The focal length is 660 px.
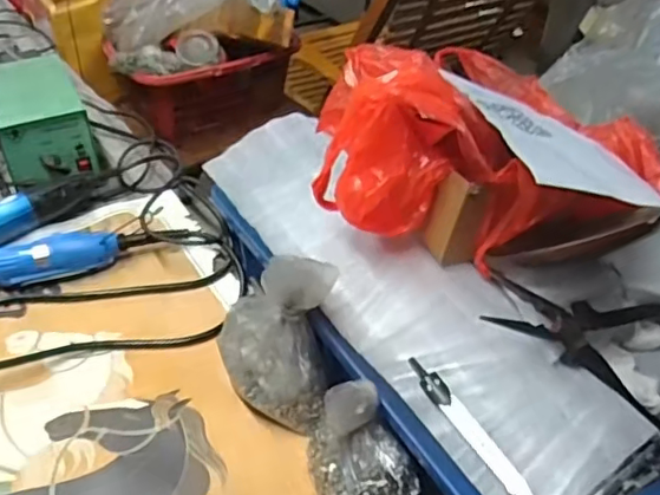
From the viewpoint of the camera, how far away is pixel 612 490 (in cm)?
37.9

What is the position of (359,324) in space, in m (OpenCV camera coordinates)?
(0.021, 0.056, 0.477)

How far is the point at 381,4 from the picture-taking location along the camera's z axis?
128.0 centimetres

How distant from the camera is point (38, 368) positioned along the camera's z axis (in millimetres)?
535

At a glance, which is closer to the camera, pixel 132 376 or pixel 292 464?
pixel 292 464

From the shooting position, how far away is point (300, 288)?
1.507ft

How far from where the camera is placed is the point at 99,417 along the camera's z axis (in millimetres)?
498

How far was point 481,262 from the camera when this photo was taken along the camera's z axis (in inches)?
18.56

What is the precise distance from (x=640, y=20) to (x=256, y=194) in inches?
24.86

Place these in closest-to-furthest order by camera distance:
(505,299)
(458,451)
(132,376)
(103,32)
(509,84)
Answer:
1. (458,451)
2. (505,299)
3. (132,376)
4. (509,84)
5. (103,32)

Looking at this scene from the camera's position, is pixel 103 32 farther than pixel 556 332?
Yes

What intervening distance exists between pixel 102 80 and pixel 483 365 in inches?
34.77

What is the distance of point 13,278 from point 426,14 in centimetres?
102.5

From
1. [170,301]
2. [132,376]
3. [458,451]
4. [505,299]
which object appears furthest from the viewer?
[170,301]

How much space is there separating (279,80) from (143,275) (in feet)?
1.827

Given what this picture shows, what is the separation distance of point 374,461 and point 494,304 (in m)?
0.132

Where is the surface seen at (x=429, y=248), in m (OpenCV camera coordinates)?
(0.076, 0.001, 0.504)

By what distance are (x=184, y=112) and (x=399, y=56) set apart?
61.0cm

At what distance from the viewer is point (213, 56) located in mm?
1012

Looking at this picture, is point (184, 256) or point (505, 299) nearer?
point (505, 299)

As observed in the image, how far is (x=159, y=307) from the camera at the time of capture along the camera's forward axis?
60.0cm

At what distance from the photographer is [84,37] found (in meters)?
1.052

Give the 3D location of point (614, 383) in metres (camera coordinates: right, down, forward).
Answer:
(0.179, 0.085, 0.418)
